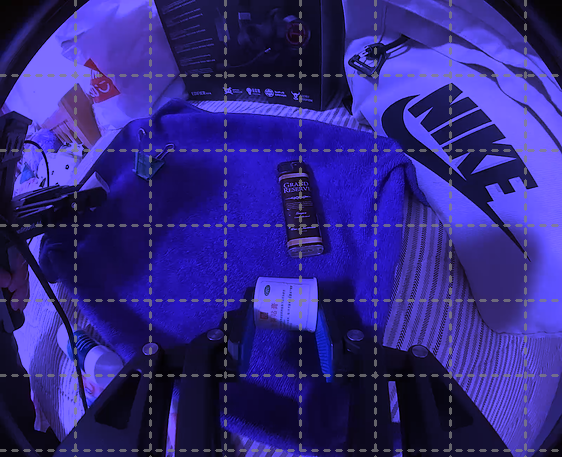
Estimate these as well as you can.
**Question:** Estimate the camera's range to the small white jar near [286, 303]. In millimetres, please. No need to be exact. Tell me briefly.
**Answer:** It's about 102 millimeters away.

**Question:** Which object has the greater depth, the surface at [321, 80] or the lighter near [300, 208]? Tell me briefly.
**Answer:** The more distant is the surface at [321, 80].

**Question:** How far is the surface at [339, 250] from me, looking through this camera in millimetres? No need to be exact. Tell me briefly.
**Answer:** About 141 millimeters from the camera.

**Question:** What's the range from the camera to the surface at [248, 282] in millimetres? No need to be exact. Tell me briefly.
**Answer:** It's 139 millimeters away.

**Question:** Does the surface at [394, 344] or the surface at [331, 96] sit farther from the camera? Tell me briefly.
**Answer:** The surface at [331, 96] is further away.

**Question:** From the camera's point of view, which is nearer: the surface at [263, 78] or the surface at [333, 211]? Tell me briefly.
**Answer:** The surface at [333, 211] is closer to the camera.

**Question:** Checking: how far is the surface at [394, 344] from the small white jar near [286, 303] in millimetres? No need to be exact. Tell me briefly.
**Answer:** It comes to 82 millimeters.

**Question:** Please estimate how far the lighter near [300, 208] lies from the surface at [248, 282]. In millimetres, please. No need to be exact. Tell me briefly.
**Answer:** About 61 millimeters.

